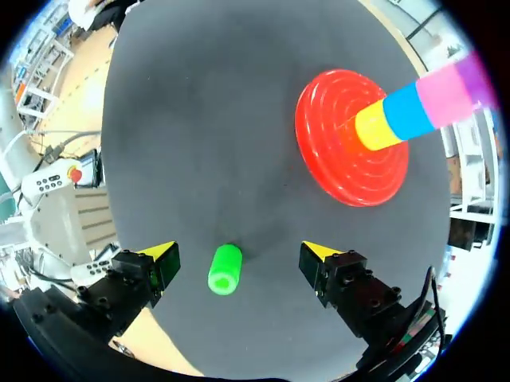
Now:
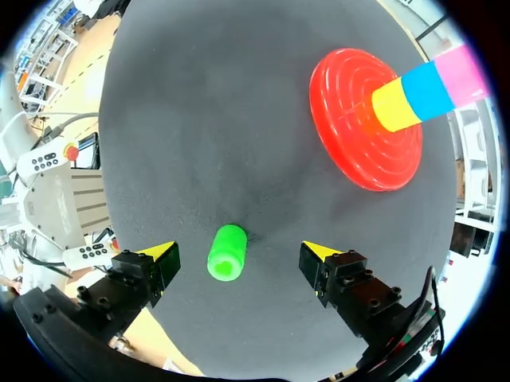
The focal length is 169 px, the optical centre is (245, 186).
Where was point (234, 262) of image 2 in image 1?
[231, 278]
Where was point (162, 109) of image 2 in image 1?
[161, 136]
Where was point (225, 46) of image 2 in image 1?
[217, 73]
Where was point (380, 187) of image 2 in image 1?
[364, 204]
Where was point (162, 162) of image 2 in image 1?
[163, 186]
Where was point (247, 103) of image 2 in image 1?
[238, 131]
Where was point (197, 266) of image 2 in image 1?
[197, 279]
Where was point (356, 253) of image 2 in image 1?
on the gripper
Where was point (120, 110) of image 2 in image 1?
[120, 134]
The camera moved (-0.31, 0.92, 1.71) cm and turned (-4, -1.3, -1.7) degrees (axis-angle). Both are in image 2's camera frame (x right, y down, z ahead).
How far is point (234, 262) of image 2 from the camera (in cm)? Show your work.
Same point in image 1: (231, 278)
Lens distortion: too large to triangulate
Depth by eye ≈ 9.5 cm
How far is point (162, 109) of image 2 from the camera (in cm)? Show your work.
Same point in image 1: (161, 136)
Lens distortion: too large to triangulate
Depth by eye ≈ 14.2 cm
